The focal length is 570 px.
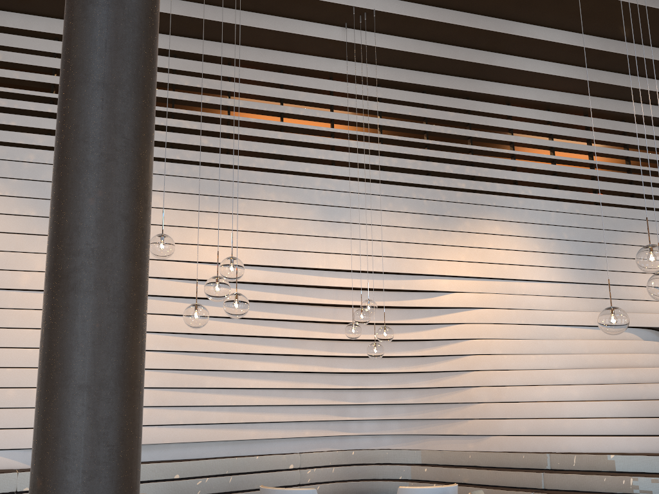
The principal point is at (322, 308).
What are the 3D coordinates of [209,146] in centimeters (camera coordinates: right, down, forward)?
(-120, -171, 602)

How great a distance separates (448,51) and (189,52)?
2.97 metres

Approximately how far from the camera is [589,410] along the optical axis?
239 inches

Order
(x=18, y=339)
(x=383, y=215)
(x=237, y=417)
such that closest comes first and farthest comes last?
(x=18, y=339), (x=237, y=417), (x=383, y=215)

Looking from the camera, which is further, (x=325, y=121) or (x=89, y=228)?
(x=325, y=121)

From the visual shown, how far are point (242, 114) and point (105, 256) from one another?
7000 mm

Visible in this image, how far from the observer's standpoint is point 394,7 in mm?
6127

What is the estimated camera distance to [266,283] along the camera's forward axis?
599 centimetres

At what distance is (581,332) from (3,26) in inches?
282

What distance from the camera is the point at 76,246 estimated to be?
6.74 feet

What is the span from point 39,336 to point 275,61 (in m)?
3.86

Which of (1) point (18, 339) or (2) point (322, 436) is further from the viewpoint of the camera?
(2) point (322, 436)

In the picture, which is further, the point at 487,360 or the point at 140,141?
the point at 487,360

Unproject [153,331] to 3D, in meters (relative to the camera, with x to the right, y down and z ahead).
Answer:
(-1.66, 0.23, 5.57)

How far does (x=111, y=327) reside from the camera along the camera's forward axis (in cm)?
204

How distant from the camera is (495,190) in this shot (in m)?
6.89

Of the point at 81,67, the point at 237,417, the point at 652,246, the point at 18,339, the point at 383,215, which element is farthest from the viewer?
the point at 383,215

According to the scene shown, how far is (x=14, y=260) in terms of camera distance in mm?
5281

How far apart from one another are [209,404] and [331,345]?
1494 millimetres

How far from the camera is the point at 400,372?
6.58m

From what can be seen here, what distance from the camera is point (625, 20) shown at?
6564mm

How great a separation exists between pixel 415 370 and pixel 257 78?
12.4ft

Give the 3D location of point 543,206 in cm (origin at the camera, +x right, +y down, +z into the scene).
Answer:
(274, -127, 704)
